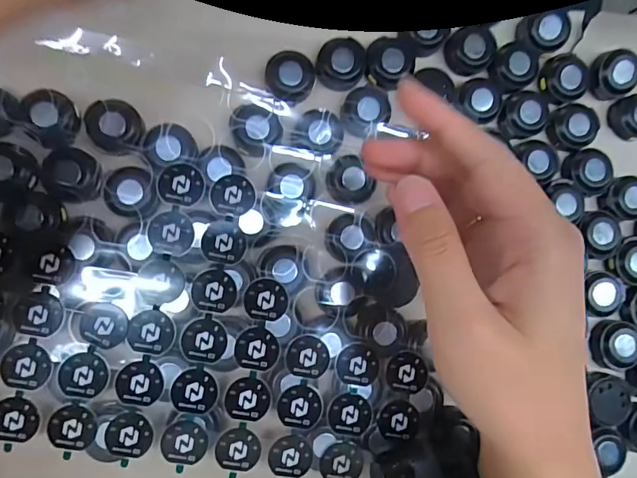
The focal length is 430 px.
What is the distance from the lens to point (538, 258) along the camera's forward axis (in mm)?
152

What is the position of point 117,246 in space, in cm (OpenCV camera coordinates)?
(-11.0, 0.4, 23.4)

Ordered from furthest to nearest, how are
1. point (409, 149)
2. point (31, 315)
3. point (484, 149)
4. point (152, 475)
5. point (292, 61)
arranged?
point (152, 475)
point (292, 61)
point (31, 315)
point (409, 149)
point (484, 149)

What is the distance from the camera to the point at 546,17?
27.3 cm

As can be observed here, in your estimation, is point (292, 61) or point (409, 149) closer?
point (409, 149)

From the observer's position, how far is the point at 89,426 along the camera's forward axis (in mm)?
224

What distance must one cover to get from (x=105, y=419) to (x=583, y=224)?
0.304 metres

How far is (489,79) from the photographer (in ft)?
0.930

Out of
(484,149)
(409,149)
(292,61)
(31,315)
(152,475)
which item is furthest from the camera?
(152,475)

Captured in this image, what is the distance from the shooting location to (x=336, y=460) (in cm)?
24.2

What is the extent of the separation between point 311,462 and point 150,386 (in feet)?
0.320

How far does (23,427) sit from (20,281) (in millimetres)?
75

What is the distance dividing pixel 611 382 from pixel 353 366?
0.535 feet

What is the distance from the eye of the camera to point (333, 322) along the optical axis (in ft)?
0.812

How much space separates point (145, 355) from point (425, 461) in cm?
15.3

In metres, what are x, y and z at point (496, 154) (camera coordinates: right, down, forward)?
(0.065, -0.031, 0.161)

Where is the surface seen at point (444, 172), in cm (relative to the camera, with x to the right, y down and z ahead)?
(5.3, -2.8, 18.4)

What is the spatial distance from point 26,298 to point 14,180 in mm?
63

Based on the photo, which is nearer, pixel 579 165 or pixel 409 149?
pixel 409 149

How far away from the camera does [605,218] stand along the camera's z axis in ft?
0.918

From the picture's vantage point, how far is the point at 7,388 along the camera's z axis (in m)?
0.219

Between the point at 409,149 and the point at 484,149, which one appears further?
the point at 409,149

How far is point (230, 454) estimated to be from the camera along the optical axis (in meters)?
0.233
